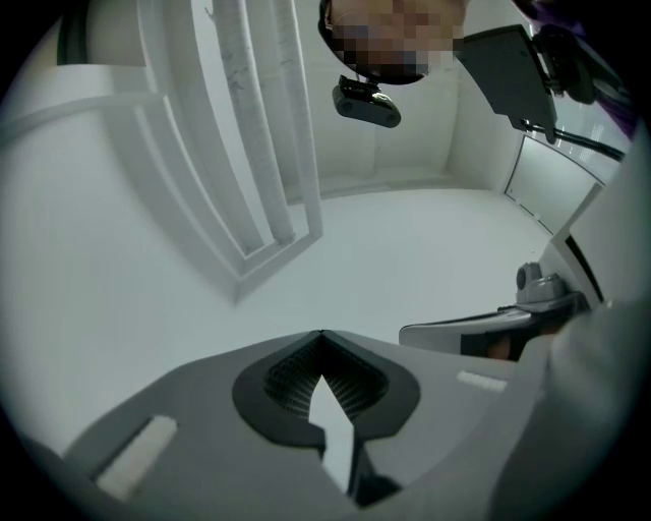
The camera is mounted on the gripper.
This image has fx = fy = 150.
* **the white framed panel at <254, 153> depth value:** 56.4 cm
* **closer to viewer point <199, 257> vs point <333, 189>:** Point <199, 257>
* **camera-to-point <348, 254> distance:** 83.4 cm
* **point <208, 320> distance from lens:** 47.6 cm
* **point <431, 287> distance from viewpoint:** 65.3 cm
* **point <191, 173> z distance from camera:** 47.9 cm
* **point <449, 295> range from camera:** 61.3 cm
